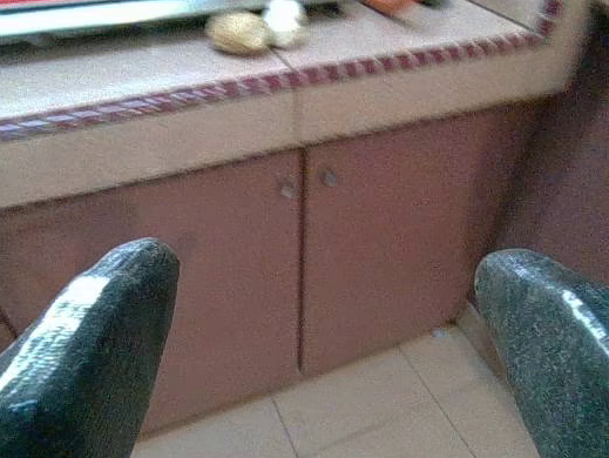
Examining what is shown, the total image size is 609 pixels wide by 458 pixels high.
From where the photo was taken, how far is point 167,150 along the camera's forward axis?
0.418m

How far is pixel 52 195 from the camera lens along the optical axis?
0.402m

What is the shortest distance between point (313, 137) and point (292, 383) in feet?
1.896

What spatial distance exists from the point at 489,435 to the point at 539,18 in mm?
680

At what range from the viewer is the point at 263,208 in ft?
1.875

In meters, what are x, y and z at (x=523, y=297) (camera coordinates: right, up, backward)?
(0.039, -0.012, -0.083)

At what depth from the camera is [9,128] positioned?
0.362 meters

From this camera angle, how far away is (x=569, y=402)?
70 millimetres

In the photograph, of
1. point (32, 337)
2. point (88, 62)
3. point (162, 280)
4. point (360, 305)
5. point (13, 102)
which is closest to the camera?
point (32, 337)

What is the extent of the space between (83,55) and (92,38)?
0.037 m

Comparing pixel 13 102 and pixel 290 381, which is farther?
pixel 290 381

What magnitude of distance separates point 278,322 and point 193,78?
1.489ft

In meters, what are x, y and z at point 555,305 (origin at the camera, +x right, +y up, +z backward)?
(0.039, -0.012, -0.074)

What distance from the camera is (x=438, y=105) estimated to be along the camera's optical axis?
1.681 feet

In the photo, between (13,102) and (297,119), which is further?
(297,119)

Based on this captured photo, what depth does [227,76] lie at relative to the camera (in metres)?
0.415

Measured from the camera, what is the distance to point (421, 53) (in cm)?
47.2

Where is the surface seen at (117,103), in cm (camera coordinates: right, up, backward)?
(-15.2, 10.2, -38.5)

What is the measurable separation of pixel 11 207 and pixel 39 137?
73 millimetres

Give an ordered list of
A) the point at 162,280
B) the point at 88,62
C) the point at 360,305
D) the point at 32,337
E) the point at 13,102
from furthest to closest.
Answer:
1. the point at 360,305
2. the point at 88,62
3. the point at 13,102
4. the point at 162,280
5. the point at 32,337

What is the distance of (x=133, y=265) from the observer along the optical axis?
8.1 cm

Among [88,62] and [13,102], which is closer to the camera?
[13,102]

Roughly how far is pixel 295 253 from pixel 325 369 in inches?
13.94
